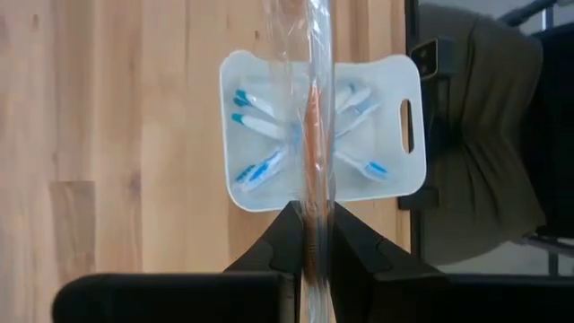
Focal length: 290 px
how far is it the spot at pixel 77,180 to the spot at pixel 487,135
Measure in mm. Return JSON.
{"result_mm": 761}
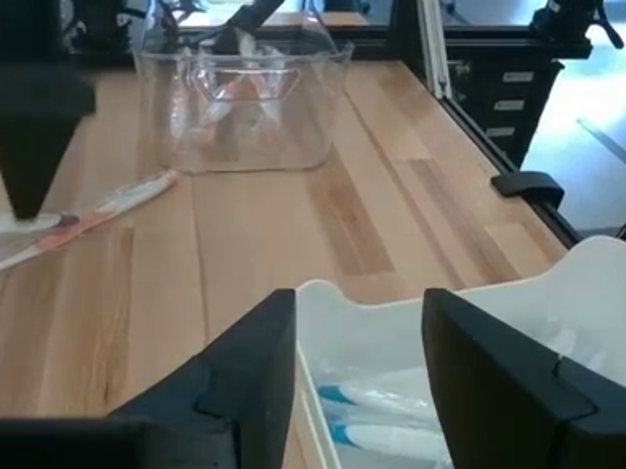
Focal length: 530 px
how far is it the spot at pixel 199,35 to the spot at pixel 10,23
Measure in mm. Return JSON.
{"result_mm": 376}
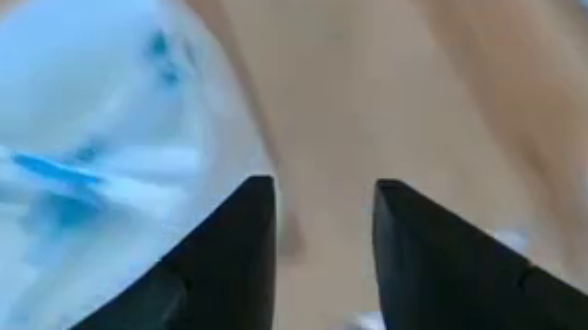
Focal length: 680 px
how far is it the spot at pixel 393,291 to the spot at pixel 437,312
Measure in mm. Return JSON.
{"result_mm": 16}
